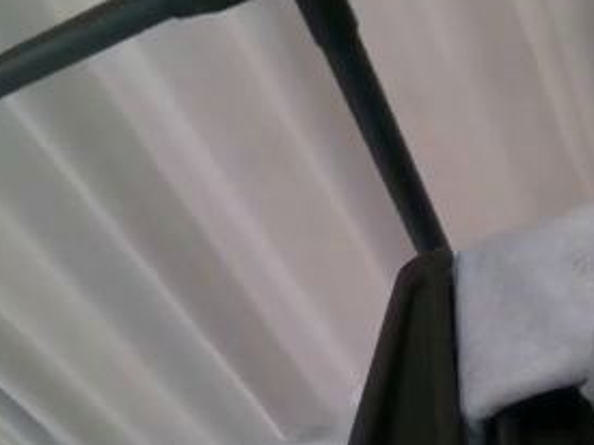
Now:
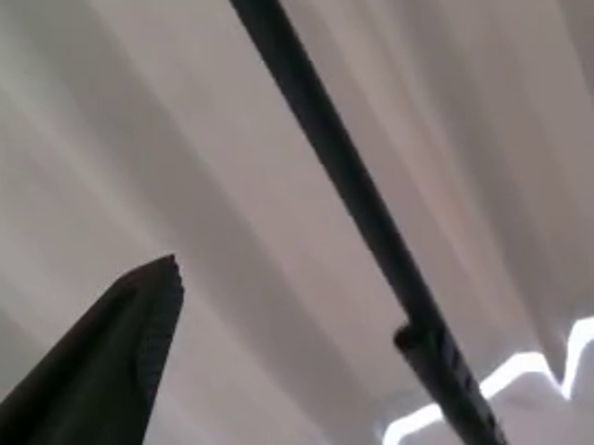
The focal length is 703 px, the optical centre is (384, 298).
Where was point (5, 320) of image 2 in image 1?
[207, 252]
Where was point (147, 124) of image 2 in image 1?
[348, 119]
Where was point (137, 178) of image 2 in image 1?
[330, 162]
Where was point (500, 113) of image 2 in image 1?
out of view
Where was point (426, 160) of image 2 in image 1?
[592, 194]
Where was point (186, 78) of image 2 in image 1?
[387, 88]
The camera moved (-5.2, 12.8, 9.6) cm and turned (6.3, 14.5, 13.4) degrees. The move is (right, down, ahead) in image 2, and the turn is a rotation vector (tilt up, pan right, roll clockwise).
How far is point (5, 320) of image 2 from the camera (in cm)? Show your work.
In image 1: (207, 252)
Lens distortion: small
Corrected for the turn = (207, 252) rotated by (-6.3, -14.5, -13.4) degrees = (4, 398)
Shift in y = 398 - 320 = 78 px
Pixels from centre = 398 - 298 = 100 px
Depth = (focal length * move down - pixels from centre * move ahead) / shift = (703 * 12.8 - 100 * 9.6) / 78 = (8998.4 - 960) / 78 = 8038.4 / 78 = 103.1 cm
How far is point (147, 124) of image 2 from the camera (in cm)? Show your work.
In image 1: (348, 119)
Lens distortion: small
Corrected for the turn = (348, 119) rotated by (-6.3, -14.5, -13.4) degrees = (134, 227)
Shift in y = 227 - 124 = 103 px
Pixels from centre = 227 - 298 = -71 px
Depth = (focal length * move down - pixels from centre * move ahead) / shift = (703 * 12.8 - (-71) * 9.6) / 103 = (8998.4 - (-681.6)) / 103 = 9680 / 103 = 94.0 cm
